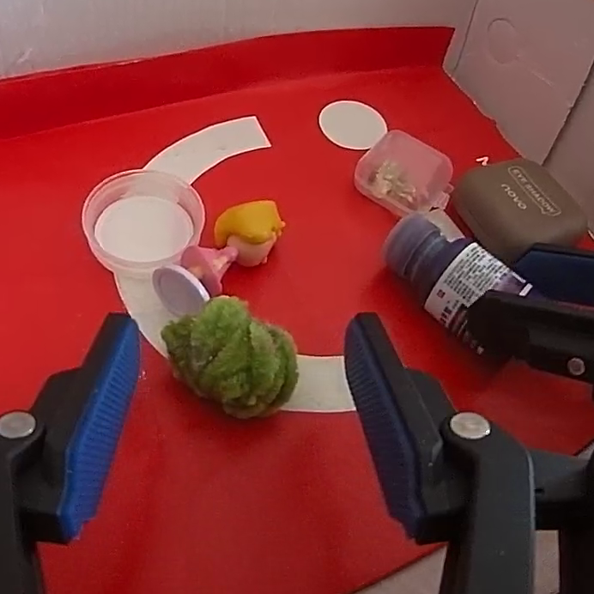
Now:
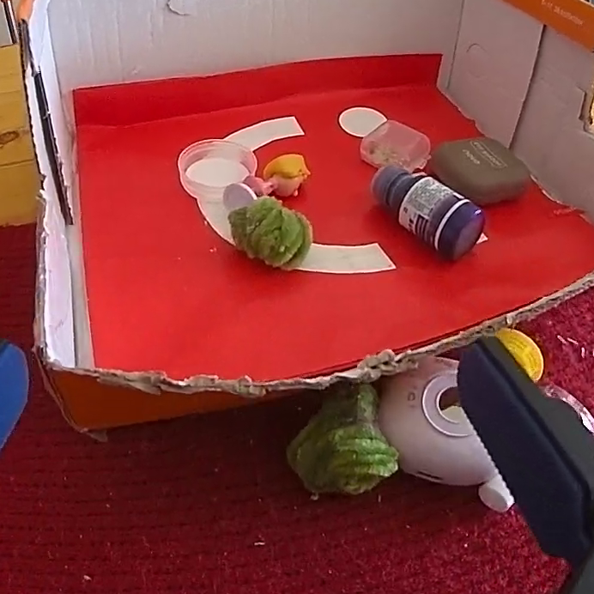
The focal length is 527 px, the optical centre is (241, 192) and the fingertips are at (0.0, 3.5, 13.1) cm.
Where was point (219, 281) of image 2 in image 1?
[153, 437]
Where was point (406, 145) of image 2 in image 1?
[419, 170]
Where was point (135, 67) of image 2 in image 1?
[22, 52]
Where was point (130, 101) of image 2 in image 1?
[19, 103]
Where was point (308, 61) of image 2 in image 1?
[276, 35]
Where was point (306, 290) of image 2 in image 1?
[292, 449]
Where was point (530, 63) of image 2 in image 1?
[588, 59]
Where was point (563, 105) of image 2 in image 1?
out of view
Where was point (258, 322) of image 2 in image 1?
[220, 517]
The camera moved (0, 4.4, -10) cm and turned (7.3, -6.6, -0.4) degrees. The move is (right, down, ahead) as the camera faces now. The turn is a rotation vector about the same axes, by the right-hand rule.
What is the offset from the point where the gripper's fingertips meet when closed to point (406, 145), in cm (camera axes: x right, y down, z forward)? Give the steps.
In image 1: (419, 170)
Lens distortion: small
With the camera's turn undone = (419, 170) rotated by (-7.3, 6.6, 0.4) degrees = (490, 239)
Shift in y = 239 − 145 = 94 px
Pixels from centre = 239 − 192 = 47 px
Depth = (focal length × move down − pixels from centre × move ahead) ÷ shift = (527 × 4.4 − 47 × (-10)) ÷ 94 = (2318.8 − (-470)) ÷ 94 = 2788.8 ÷ 94 = 29.7 cm
Right of the camera ≈ 9.6 cm
Down from the camera ≈ -2.8 cm
From the fingertips = (right, down, depth) − fingertips = (9.6, -2.8, 29.7) − (0.0, 3.5, 13.1) = (9.6, -6.3, 16.6) cm
Between the fingers? no
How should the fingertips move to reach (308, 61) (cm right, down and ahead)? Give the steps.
In image 1: (276, 35)
Lens distortion: small
With the camera's turn undone = (276, 35) rotated by (-7.3, 6.6, 0.4) degrees = (337, 105)
Shift in y = 105 − 61 = 44 px
Pixels from centre = 105 − 192 = -87 px
Depth = (focal length × move down − pixels from centre × move ahead) ÷ shift = (527 × 4.4 − (-87) × (-10)) ÷ 44 = (2318.8 − 870) ÷ 44 = 1448.8 ÷ 44 = 32.9 cm
Right of the camera ≈ 4.3 cm
Down from the camera ≈ -8.5 cm
From the fingertips = (right, down, depth) − fingertips = (4.3, -8.5, 32.9) − (0.0, 3.5, 13.1) = (4.3, -12.0, 19.8) cm
Between the fingers? no
